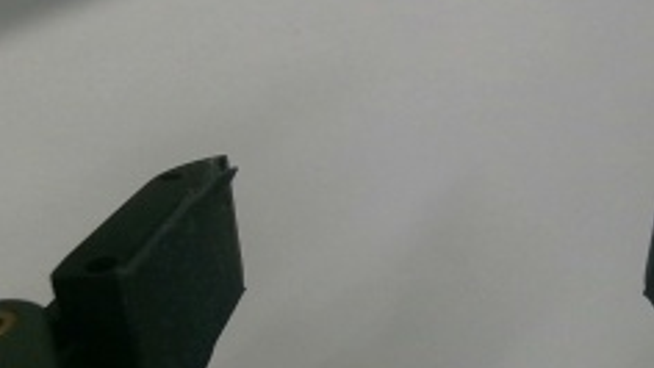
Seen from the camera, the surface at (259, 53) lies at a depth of 210 mm.
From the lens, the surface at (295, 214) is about 176 mm away.
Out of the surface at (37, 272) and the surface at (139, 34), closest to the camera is the surface at (37, 272).
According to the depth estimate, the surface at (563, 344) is 156 mm from the camera.
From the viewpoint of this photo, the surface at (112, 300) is 74 mm away.
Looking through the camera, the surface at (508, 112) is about 201 mm away.
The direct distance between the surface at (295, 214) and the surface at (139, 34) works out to 87 mm.
